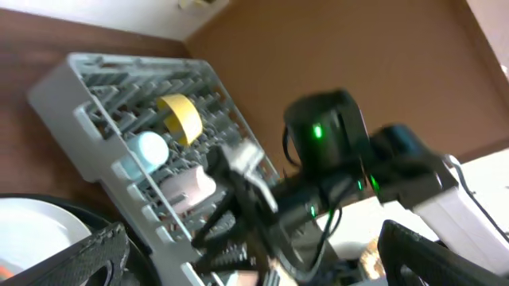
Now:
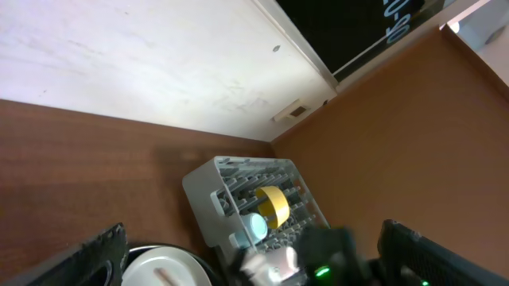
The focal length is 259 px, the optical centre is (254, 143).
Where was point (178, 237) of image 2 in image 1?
[29, 180]
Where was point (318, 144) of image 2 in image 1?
[240, 41]
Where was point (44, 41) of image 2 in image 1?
out of view
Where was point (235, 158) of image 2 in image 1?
[113, 57]
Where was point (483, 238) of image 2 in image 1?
hidden
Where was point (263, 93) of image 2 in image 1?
out of view
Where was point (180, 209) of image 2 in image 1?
[27, 137]
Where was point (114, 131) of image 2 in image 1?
out of view
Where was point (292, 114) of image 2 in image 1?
[204, 0]
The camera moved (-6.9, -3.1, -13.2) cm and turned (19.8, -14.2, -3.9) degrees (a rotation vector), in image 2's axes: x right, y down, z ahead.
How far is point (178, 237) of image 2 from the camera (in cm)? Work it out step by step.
Match in image 1: (29, 180)
Lens distortion: small
Without the rotation = (29, 180) rotated by (-19.8, 14.2, 3.9) degrees = (104, 252)
Disparity in x = 104 - 178 = -74 px
Pixels from centre = 104 - 254 = -150 px
Depth = (focal length × move right - pixels from centre × move ahead) / disparity = (259 × (-6.9) - (-150) × (-13.2)) / (-74) = (-1787.1 - 1980) / (-74) = -3767.1 / (-74) = 50.9 cm
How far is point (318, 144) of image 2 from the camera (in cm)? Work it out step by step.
Match in image 1: (240, 41)
Lens distortion: small
Without the rotation = (240, 41) rotated by (-19.8, 14.2, 3.9) degrees = (308, 136)
Disparity in x = 308 - 318 = -10 px
Pixels from centre = 308 - 254 = 54 px
Depth = (focal length × move right - pixels from centre × move ahead) / disparity = (259 × (-6.9) - 54 × (-13.2)) / (-10) = (-1787.1 - (-712.8)) / (-10) = -1074.3 / (-10) = 107.4 cm
